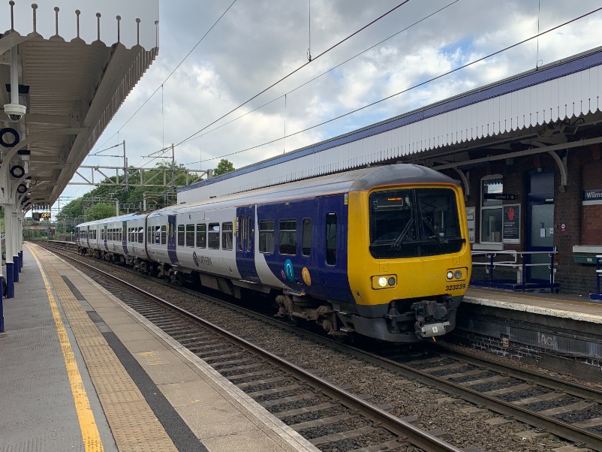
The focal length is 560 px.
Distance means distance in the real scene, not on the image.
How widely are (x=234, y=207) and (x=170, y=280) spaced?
8966mm

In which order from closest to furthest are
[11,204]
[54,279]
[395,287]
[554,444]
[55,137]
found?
[554,444] → [395,287] → [55,137] → [11,204] → [54,279]

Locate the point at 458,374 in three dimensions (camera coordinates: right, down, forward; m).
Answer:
(2.17, 2.05, 7.62)

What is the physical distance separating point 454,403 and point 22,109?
259 inches

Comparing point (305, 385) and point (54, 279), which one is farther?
point (54, 279)

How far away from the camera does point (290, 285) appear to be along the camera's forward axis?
10101 millimetres

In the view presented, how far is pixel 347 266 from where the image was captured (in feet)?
26.7

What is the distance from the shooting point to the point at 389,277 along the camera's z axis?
8.04 meters

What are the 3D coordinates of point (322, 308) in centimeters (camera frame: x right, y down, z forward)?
(36, 139, 944)

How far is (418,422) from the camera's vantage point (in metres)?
5.68

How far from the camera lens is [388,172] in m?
8.35

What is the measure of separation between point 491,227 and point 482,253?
121 cm

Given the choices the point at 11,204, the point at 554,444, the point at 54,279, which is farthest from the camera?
the point at 54,279

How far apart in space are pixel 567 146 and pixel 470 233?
391cm

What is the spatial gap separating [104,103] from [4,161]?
16.1 ft

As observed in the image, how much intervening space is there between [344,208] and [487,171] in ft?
23.2

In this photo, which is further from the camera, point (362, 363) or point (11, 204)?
point (11, 204)

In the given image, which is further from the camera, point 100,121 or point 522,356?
point 100,121

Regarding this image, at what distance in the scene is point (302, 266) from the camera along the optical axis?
31.0ft

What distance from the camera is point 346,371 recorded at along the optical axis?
7.81 metres

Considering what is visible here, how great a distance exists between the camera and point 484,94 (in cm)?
1025

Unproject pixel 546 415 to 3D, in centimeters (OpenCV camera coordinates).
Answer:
(259, 200, 578)

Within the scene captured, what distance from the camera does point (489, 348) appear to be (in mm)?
9216
